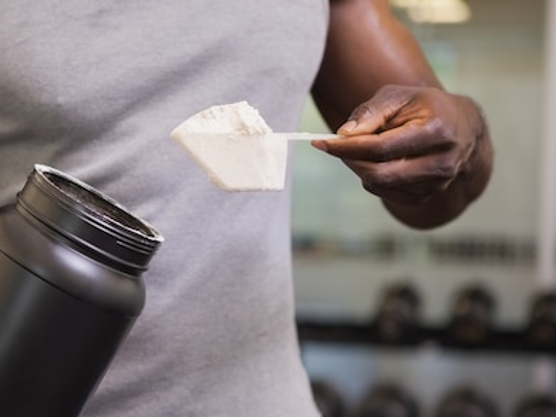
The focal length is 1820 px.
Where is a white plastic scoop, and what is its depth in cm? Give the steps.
Pixel: (238, 147)
Endpoints: (172, 131), (337, 137)
Size in pixels = √((337 - 172)² + (137 - 131)²) = 165 px
Real size ≈ 13.1 cm
Distance from the camera = focal length × real size / size in pixels = 1820 × 13.1 / 165 = 144.5 cm
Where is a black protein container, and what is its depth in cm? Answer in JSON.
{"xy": [27, 325], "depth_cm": 138.6}
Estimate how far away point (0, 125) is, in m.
1.60
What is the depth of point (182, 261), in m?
1.60
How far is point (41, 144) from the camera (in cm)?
159.3
